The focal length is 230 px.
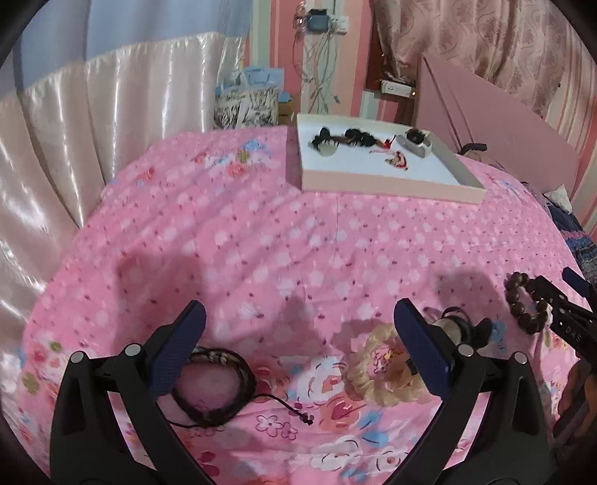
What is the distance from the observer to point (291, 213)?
27.3cm

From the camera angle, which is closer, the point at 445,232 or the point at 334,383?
the point at 334,383

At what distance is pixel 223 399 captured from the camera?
13.3cm

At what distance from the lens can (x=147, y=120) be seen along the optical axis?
14.96 inches

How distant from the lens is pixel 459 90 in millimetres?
727

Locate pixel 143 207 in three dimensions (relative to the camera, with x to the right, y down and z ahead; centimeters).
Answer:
(-20.7, -4.0, 25.7)

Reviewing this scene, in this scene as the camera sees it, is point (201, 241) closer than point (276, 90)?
Yes

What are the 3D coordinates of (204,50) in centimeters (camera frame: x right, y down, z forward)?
(-22.0, -43.7, 37.2)

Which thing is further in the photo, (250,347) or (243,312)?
(243,312)

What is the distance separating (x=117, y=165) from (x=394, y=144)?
57.7cm

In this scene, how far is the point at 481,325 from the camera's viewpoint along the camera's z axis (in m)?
0.139

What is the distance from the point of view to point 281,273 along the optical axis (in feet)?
0.705

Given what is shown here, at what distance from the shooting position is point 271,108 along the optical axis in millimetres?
638

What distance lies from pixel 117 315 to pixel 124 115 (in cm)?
37.0

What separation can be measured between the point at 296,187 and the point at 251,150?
117mm

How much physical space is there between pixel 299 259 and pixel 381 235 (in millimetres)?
104

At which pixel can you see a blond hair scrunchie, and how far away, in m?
[388, 369], 0.154 m

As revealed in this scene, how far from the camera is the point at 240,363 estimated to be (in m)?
0.149

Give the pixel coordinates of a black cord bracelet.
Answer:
(216,388)

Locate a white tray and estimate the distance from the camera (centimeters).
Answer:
(388, 184), 29.6 centimeters
